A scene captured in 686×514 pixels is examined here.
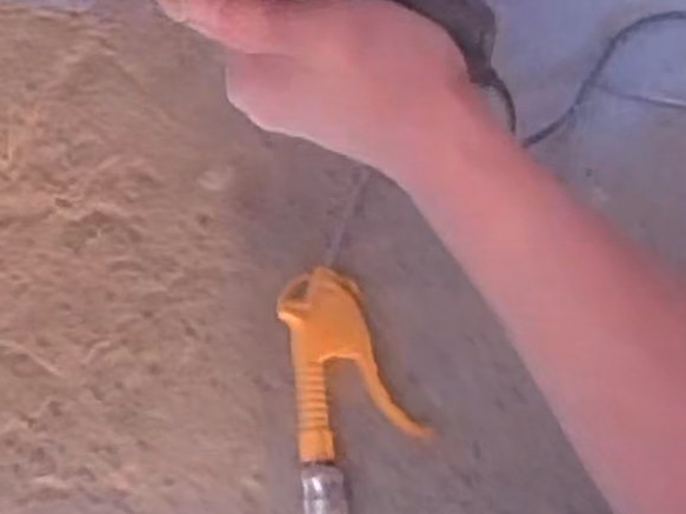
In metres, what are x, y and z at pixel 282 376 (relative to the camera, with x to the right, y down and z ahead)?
(-0.040, 0.078, 0.600)

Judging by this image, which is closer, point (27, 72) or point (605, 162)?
point (27, 72)

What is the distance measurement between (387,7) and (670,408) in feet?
0.56

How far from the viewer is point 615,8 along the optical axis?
2.493ft

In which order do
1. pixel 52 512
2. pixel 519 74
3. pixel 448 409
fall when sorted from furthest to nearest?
1. pixel 519 74
2. pixel 448 409
3. pixel 52 512

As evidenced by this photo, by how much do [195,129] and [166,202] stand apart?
0.06 meters

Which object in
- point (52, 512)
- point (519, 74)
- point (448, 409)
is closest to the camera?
point (52, 512)

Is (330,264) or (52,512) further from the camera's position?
(330,264)

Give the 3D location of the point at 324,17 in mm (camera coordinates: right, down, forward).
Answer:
(-8, -85, 331)

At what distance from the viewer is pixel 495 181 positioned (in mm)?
358

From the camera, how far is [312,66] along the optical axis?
0.34 meters

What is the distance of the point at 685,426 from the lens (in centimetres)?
33.4

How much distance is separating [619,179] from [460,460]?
0.25 meters

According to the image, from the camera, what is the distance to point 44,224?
0.60 m

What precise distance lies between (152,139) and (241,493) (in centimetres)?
25.2

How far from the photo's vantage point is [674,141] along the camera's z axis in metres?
0.73

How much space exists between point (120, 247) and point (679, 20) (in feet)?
1.54

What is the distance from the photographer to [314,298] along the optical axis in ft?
1.96

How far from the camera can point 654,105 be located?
737 millimetres

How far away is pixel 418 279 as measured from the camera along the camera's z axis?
0.65m

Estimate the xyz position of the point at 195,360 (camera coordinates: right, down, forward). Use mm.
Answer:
(-95, 67, 589)

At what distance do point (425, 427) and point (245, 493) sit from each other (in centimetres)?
12.5
